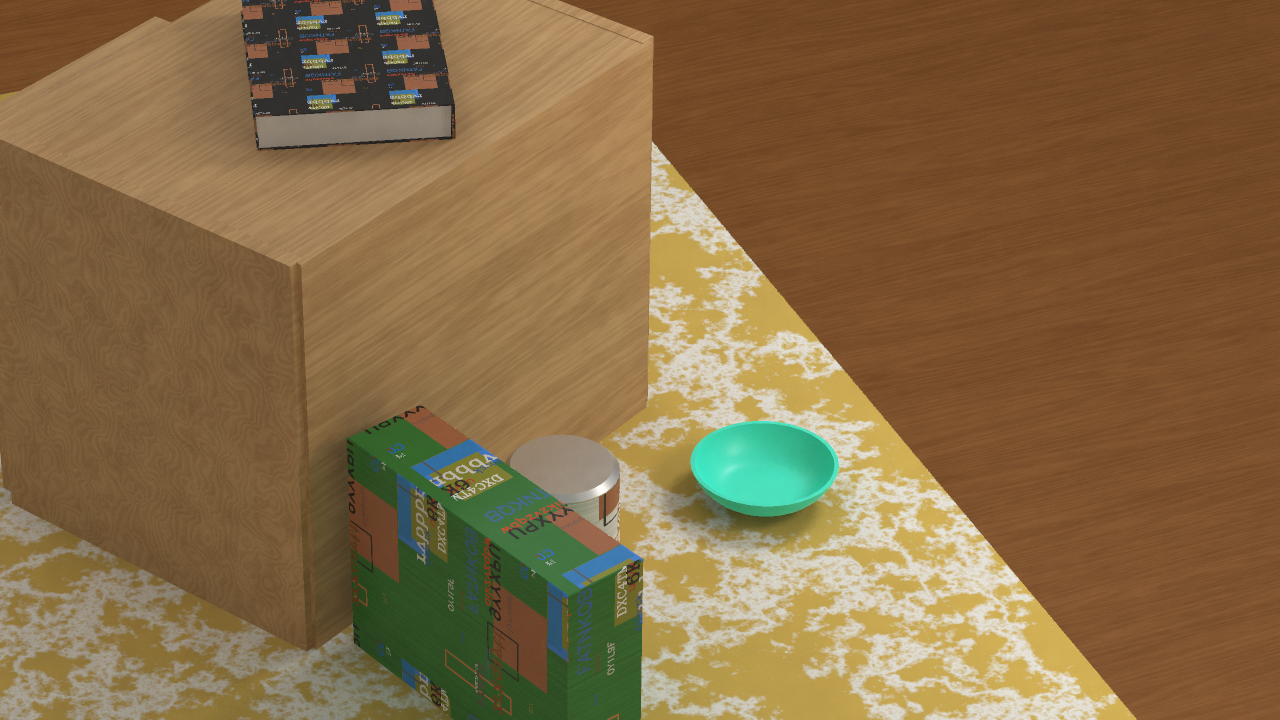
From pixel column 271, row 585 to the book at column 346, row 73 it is 1 foot.
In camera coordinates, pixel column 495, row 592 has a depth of 8 feet.
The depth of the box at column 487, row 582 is 8 feet.
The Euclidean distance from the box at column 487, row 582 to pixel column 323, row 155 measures 1 foot.
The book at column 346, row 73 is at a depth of 8 feet.
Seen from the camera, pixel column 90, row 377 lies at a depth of 8 feet.
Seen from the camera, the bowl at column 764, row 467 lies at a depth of 9 feet.
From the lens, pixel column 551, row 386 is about 9 feet away.
